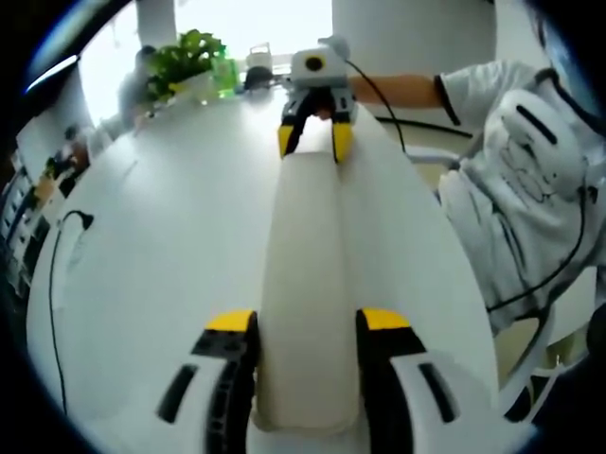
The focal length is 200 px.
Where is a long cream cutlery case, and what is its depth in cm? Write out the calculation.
Position in the image: (308, 284)
Opposite edges: (262, 290), (347, 290)
Size in pixels = 347 − 262 = 85 px
True size ≈ 5.0 cm
Distance = focal length × true size ÷ size in pixels = 200 × 5.0 ÷ 85 = 11.8 cm
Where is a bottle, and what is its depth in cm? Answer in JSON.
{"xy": [224, 76], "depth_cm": 55.3}
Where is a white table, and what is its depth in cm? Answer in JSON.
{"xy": [170, 246], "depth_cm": 17.4}
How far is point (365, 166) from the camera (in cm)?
24.2
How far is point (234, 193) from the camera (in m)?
0.219
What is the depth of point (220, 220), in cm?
19.4
